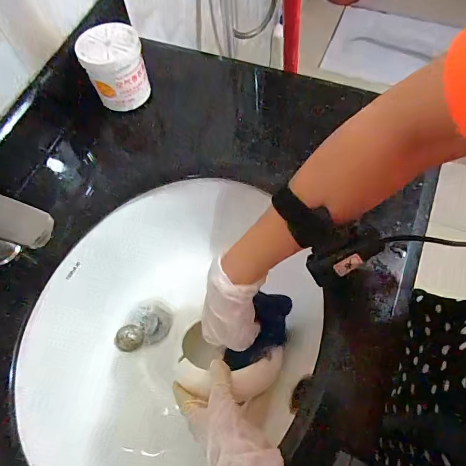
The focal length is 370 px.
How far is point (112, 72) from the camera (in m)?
0.46
